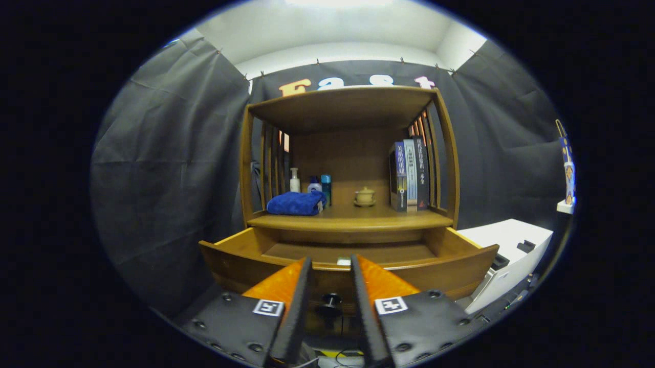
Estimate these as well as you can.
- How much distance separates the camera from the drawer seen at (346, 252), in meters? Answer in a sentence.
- From the viewpoint of this photo, the drawer seen at (346, 252) is 0.471 m away.
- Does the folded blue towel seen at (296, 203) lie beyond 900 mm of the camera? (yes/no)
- No
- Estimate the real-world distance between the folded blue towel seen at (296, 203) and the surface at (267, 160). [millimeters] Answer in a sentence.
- The distance separating the folded blue towel seen at (296, 203) and the surface at (267, 160) is roughly 226 mm.
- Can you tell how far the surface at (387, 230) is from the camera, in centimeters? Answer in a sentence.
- Along the camera's viewing axis, the surface at (387, 230) is 35.9 cm out.
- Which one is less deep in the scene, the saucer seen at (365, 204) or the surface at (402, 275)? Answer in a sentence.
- Between the surface at (402, 275) and the saucer seen at (365, 204), the nearer to the camera turns out to be the surface at (402, 275).
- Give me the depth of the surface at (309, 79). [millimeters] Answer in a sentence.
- Relative to the camera, the surface at (309, 79) sits at a depth of 1270 mm.
